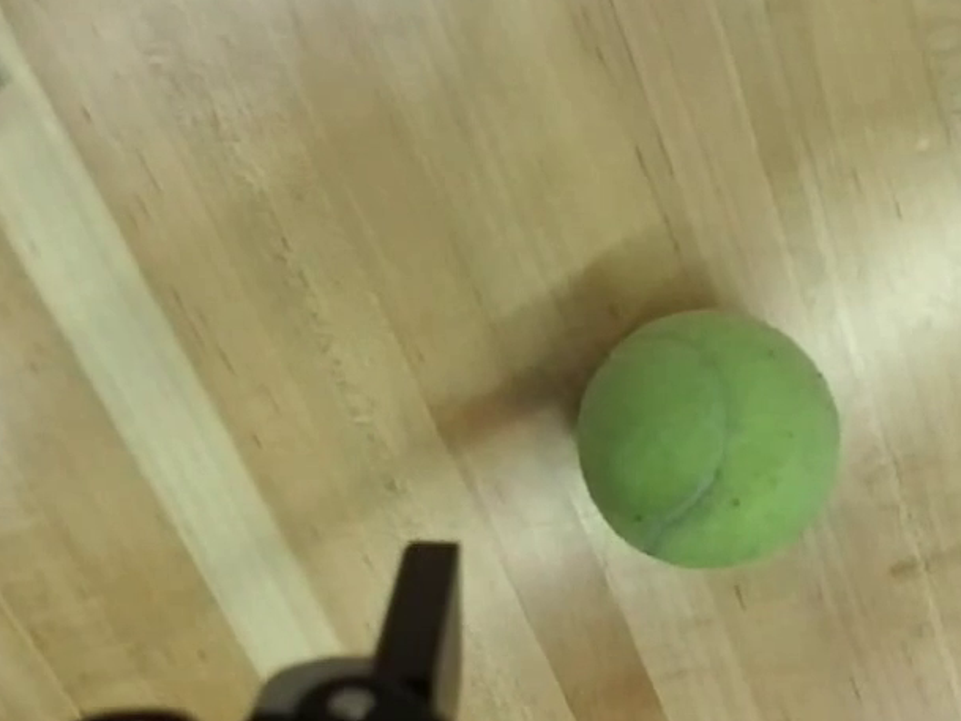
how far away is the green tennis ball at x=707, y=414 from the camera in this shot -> 26.1 cm
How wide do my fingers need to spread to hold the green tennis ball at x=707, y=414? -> 6.1 cm
